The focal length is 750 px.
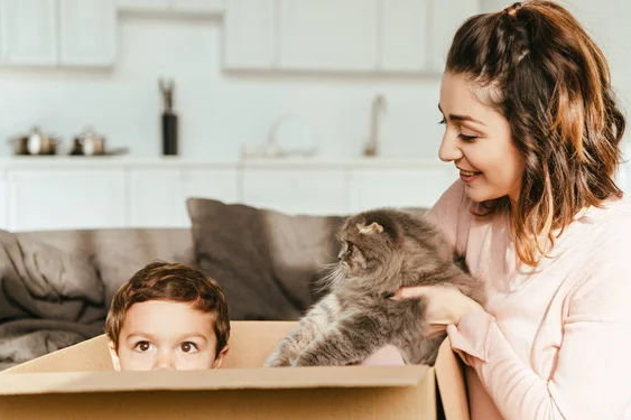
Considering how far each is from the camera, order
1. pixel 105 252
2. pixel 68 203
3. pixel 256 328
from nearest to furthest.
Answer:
pixel 256 328, pixel 105 252, pixel 68 203

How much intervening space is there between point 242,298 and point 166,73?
3.53 m

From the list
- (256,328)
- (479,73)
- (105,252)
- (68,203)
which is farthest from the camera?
(68,203)

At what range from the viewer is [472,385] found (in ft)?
4.19

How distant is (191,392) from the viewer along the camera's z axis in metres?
0.89

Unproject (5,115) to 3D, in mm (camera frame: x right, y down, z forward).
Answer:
(-2160, -655, 5211)

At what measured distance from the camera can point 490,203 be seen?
145 cm

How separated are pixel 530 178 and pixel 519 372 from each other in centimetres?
33

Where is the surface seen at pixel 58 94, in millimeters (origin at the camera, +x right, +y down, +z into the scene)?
(-1798, -809, 5246)

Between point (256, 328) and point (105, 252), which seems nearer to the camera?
point (256, 328)

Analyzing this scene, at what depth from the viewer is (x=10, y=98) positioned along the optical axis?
17.1ft

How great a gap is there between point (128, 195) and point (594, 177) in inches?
153

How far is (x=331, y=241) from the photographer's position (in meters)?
2.34

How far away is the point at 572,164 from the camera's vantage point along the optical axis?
4.17 ft

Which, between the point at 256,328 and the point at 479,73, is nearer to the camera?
the point at 479,73

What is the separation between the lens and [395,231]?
1.44 metres

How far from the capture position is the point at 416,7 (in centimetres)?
537

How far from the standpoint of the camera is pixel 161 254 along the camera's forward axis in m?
2.31

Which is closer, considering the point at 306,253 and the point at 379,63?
the point at 306,253

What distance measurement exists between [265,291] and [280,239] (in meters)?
0.19

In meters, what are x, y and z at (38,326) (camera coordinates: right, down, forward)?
(-0.77, 0.33, 2.10)

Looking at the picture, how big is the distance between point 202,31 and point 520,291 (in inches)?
179

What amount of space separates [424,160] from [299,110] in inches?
42.1
